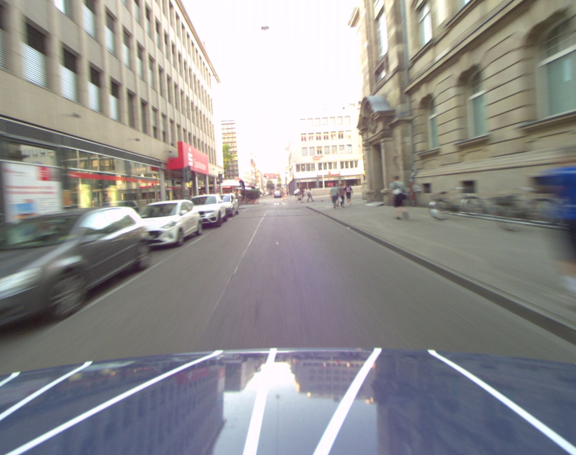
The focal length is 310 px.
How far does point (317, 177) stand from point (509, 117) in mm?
59853

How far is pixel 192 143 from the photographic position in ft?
93.9

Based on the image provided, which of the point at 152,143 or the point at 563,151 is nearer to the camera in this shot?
the point at 563,151

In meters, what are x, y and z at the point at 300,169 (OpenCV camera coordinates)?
(2.55, -13.34, 68.90)

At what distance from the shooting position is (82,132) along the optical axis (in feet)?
38.5

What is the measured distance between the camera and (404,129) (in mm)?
16643

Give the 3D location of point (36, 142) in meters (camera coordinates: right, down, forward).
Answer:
(-8.33, -2.81, 9.54)

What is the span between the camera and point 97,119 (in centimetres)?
1280

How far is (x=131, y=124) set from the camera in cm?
1688

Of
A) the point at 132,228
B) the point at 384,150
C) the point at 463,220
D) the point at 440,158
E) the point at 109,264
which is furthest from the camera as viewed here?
the point at 384,150

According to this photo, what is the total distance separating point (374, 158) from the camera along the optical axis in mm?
21128

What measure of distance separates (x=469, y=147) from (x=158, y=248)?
38.8 feet

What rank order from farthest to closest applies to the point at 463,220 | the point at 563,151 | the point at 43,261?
the point at 463,220 → the point at 563,151 → the point at 43,261

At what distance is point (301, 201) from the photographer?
38696mm

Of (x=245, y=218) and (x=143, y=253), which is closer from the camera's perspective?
(x=143, y=253)

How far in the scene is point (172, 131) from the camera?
23353 mm

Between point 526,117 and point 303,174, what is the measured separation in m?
60.1

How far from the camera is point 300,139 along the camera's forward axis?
222ft

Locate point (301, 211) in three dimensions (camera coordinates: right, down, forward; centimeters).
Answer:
(99, -129, 2348)

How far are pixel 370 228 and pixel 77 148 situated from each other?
11.8 meters

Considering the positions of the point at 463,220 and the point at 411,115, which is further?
the point at 411,115

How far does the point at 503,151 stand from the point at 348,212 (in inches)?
351

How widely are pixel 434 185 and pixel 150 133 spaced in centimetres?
1651
